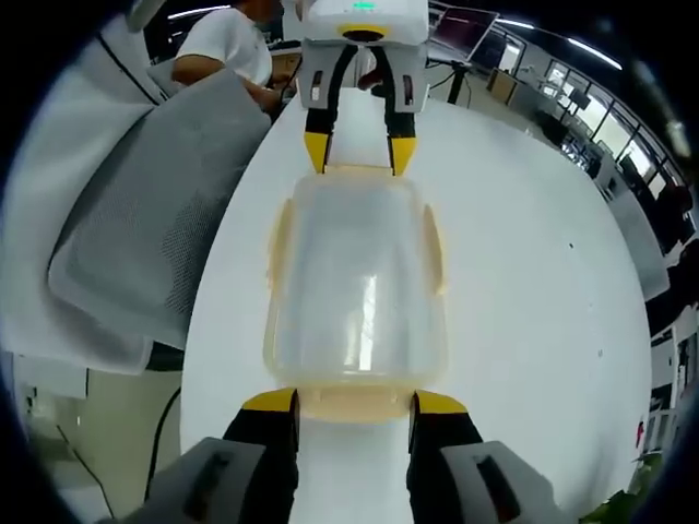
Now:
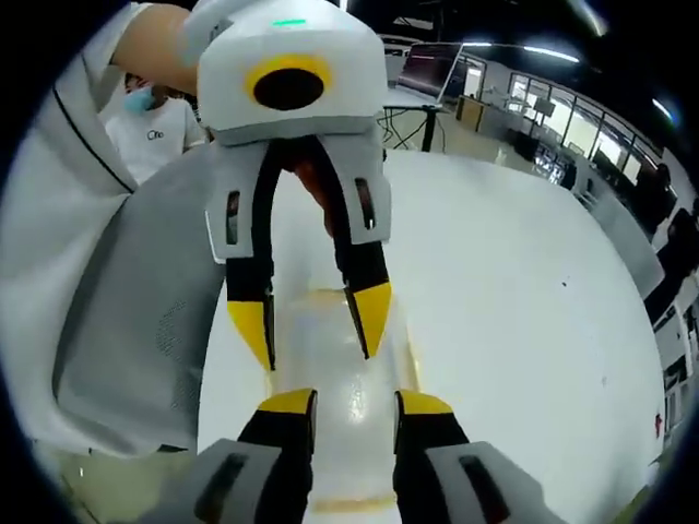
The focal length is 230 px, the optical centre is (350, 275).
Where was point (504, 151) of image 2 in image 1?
[531, 130]
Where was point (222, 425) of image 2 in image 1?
[215, 315]
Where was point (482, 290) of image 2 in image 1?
[491, 221]
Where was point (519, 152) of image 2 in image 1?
[546, 135]
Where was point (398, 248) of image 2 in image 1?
[413, 169]
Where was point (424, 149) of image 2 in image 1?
[450, 101]
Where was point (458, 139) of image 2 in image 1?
[485, 104]
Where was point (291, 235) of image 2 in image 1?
hidden
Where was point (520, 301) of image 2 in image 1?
[527, 243]
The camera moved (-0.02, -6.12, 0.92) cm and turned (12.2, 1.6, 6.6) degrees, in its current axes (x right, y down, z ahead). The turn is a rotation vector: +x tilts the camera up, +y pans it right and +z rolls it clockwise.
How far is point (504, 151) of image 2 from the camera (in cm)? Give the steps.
Same point in image 1: (531, 130)
Lens distortion: too large to triangulate
Depth ≈ 299.4 cm
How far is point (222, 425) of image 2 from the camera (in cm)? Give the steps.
Same point in image 1: (215, 315)
Lens distortion: too large to triangulate
Depth ≈ 18.2 cm
